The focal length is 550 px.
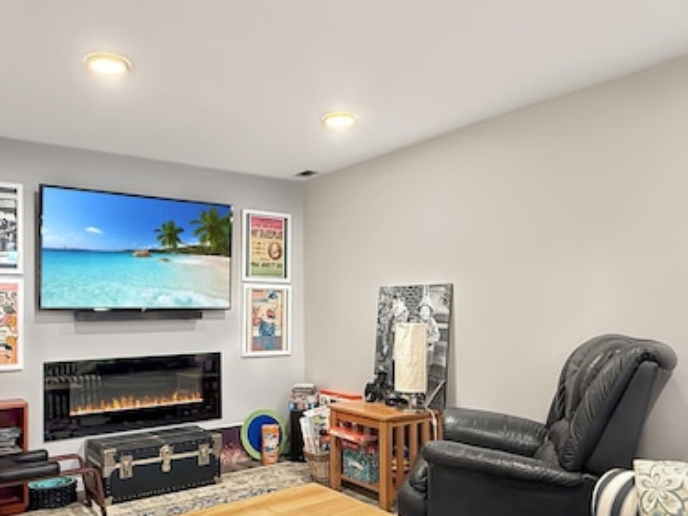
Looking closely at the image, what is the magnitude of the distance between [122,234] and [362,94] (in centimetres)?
196

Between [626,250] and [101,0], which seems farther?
[626,250]

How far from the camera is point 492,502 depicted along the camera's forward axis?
2.25 meters

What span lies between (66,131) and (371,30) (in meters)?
2.08

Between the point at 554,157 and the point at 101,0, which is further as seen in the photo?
the point at 554,157

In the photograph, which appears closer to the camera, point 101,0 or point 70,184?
point 101,0

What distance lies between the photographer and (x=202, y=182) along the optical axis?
169 inches

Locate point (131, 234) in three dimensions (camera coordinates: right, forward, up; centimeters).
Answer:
(-155, 381, 17)

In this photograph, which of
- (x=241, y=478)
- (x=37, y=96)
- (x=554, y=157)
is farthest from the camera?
(x=241, y=478)

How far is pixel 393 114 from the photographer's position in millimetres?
3323

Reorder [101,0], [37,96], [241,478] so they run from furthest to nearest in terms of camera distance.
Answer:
[241,478] > [37,96] > [101,0]

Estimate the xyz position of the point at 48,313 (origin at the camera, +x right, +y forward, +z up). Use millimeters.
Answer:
(-2001, 3446, -371)

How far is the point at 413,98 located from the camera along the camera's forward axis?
3083 millimetres

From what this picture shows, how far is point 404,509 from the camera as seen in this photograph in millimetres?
2532

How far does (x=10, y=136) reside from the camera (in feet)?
10.9

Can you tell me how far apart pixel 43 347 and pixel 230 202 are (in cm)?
183

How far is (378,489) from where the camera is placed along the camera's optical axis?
3467mm

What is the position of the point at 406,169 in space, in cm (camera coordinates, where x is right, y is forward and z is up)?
(41, 404, 61)

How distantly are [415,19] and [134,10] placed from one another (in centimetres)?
107

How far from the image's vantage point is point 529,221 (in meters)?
3.32

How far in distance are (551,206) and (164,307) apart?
2645mm

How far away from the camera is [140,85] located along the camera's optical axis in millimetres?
2678

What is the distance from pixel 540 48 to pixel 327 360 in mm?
2854
